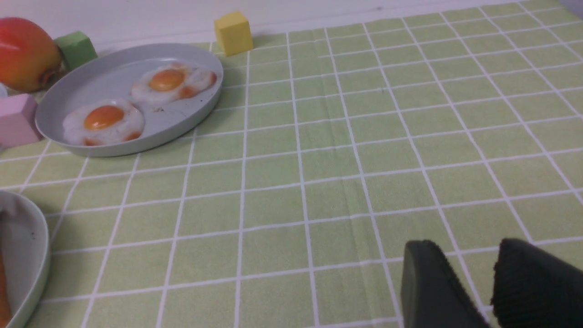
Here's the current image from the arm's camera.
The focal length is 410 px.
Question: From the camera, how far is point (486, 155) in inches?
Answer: 12.8 inches

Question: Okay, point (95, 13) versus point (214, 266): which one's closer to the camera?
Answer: point (214, 266)

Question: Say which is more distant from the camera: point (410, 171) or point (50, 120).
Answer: point (50, 120)

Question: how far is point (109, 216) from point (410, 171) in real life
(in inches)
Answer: 9.3 inches

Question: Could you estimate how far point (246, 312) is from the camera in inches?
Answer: 9.9 inches

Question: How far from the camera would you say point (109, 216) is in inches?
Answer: 12.6 inches

